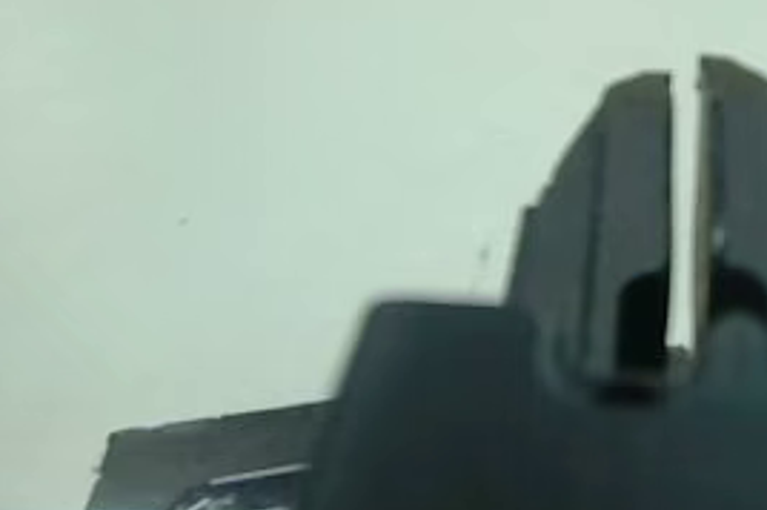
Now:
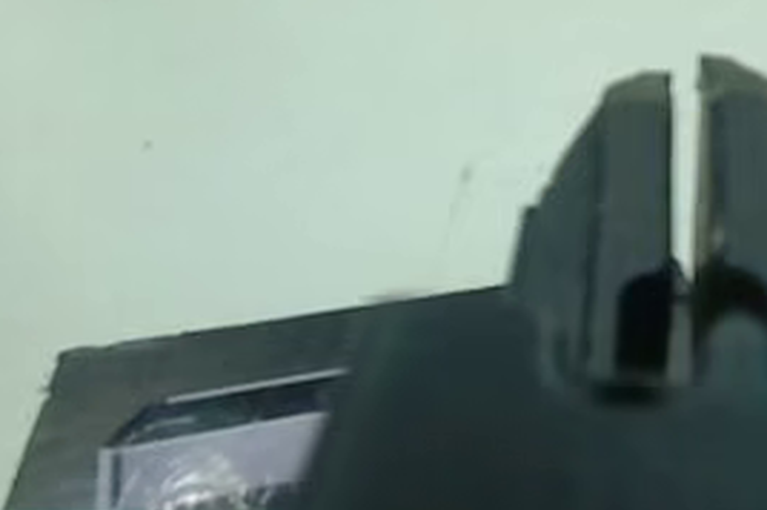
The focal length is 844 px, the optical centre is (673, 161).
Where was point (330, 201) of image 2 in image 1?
[355, 279]
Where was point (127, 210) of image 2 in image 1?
[164, 286]
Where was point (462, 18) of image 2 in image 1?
[481, 95]
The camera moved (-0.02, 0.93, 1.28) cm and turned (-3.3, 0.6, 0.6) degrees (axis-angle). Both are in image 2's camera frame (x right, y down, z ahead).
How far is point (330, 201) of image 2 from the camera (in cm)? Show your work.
Match in image 1: (355, 279)
Lens distortion: small
Corrected for the turn = (355, 279) rotated by (3.3, -0.6, -0.6) degrees = (348, 234)
Parallax in y = 234 - 201 = 33 px
Pixels from centre = 234 - 161 = 73 px
Depth = (focal length * move down - pixels from centre * move ahead) / parallax = (844 * 0.93 - 73 * 1.28) / 33 = (784.92 - 93.44) / 33 = 691.48 / 33 = 21.0 cm
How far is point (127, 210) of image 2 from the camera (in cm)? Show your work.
Match in image 1: (164, 286)
Lens distortion: small
Corrected for the turn = (164, 286) rotated by (3.3, -0.6, -0.6) degrees = (157, 243)
Parallax in y = 243 - 210 = 33 px
Pixels from centre = 243 - 161 = 82 px
Depth = (focal length * move down - pixels from centre * move ahead) / parallax = (844 * 0.93 - 82 * 1.28) / 33 = (784.92 - 104.96) / 33 = 679.96 / 33 = 20.6 cm
